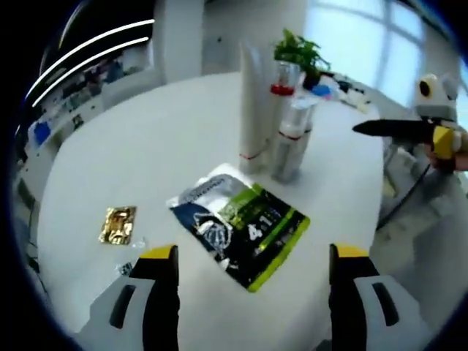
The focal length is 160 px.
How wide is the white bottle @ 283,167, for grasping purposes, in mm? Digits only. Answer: 29
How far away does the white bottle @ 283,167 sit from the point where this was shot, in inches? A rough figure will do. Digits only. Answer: 8
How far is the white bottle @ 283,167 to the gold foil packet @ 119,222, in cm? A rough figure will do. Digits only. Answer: 26
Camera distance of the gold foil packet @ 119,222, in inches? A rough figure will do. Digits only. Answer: 6
